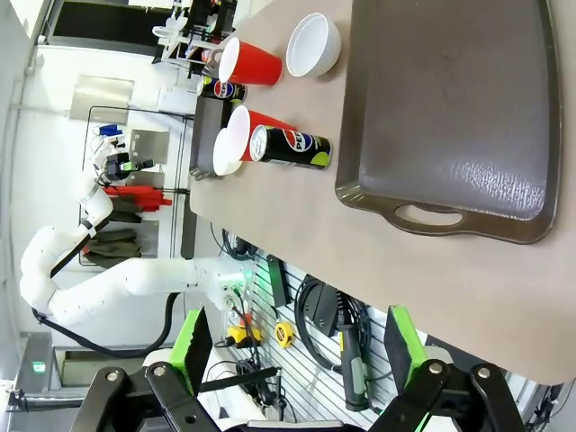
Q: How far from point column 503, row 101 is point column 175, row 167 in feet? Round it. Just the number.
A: 14
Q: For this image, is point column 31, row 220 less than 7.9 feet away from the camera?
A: no
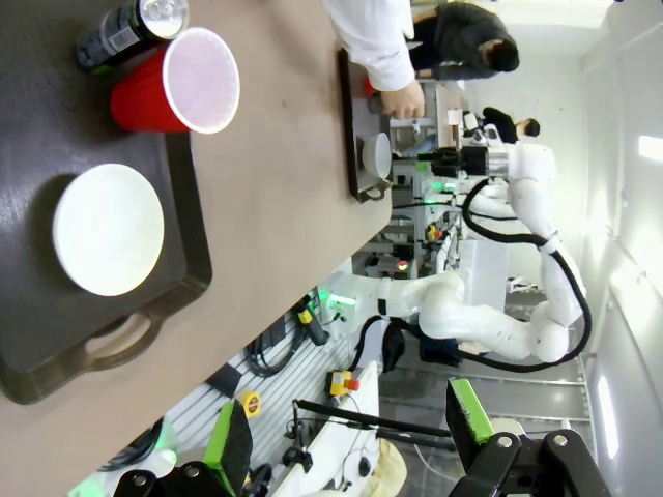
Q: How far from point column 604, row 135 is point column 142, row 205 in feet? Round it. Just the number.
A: 18
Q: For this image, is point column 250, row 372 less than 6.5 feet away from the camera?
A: yes
